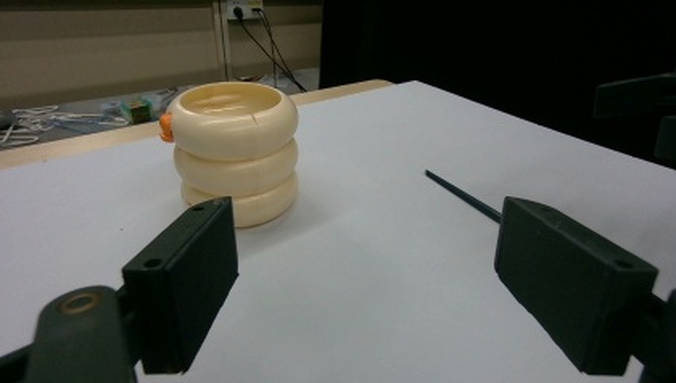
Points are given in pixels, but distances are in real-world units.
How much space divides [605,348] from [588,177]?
0.423 meters

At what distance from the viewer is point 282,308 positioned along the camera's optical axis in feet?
0.764

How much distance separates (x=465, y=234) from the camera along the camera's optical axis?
12.23 inches

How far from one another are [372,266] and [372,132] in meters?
0.252

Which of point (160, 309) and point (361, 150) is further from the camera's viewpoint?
point (361, 150)

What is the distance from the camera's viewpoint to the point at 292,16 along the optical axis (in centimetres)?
176.2

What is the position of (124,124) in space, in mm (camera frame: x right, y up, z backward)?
(-1240, 388, -2019)

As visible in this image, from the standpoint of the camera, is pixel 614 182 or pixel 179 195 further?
pixel 614 182

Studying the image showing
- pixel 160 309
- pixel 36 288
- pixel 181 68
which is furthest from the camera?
pixel 181 68

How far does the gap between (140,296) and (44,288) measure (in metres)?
0.242

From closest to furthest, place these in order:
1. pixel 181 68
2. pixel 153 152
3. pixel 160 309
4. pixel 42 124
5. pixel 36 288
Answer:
pixel 160 309, pixel 36 288, pixel 153 152, pixel 181 68, pixel 42 124

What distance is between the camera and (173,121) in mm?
251

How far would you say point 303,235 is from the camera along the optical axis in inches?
11.63

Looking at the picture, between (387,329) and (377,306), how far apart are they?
1.8 centimetres

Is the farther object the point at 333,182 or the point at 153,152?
the point at 153,152

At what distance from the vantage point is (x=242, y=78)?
5.900 ft

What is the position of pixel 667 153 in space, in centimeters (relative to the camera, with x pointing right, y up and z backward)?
(18.2, 2.1, -19.2)

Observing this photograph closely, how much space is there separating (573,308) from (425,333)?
0.165 meters

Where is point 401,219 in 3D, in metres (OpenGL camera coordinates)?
(0.059, -0.026, -0.322)

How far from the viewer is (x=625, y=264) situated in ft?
0.215

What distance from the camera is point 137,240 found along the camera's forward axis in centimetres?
27.7

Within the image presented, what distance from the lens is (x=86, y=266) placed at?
252mm

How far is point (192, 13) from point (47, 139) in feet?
3.656
